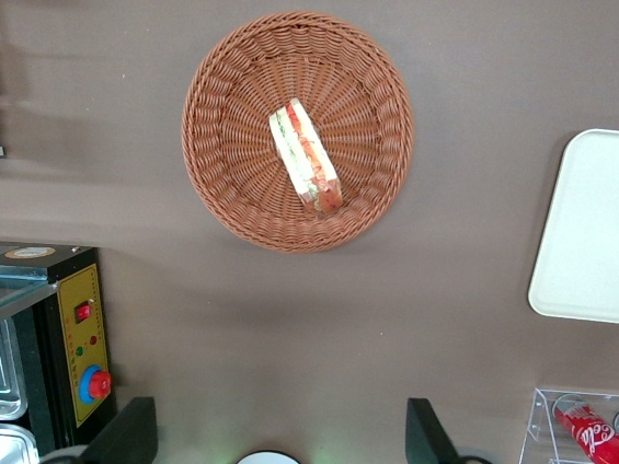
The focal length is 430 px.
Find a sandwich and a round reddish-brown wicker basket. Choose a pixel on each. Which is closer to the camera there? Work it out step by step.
Sandwich: pixel (305, 157), depth ≈ 49.4 cm
Round reddish-brown wicker basket: pixel (227, 186), depth ≈ 59.2 cm
Compare the depths: 49.4 < 59.2
Closer: sandwich
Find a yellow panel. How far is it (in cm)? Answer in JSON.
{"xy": [78, 340], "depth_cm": 61.1}
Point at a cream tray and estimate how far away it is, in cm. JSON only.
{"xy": [609, 230], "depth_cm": 59.0}
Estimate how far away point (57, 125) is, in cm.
60.6
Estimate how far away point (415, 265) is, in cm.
62.8
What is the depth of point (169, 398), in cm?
72.9
